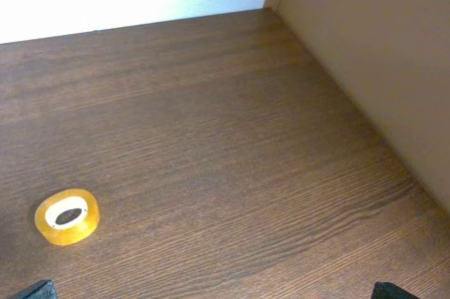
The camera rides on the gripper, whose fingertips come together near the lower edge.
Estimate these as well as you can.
Prompt: What's the straight-line gap from fingertip to the small yellow tape roll in mm? Return JSON.
Response: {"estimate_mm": 262}

